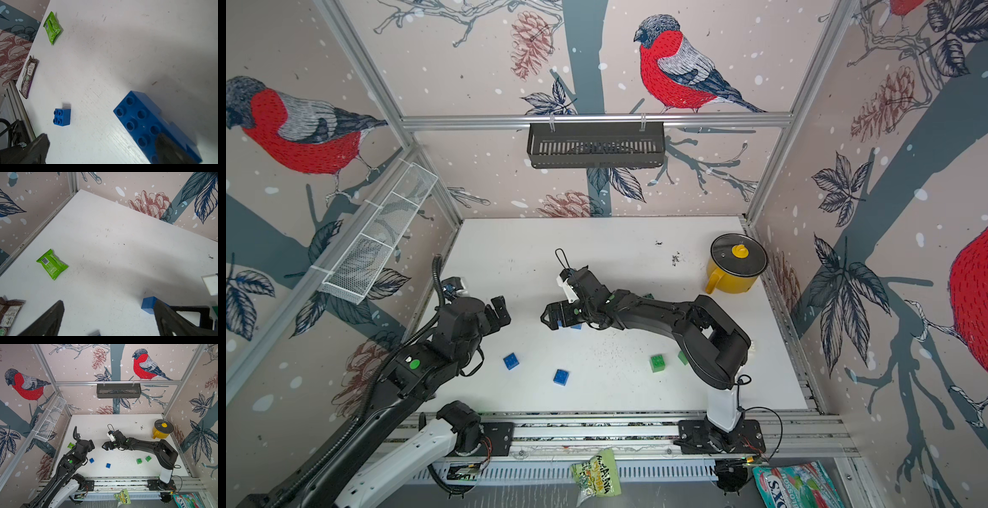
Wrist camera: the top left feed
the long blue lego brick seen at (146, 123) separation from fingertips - 44 mm.
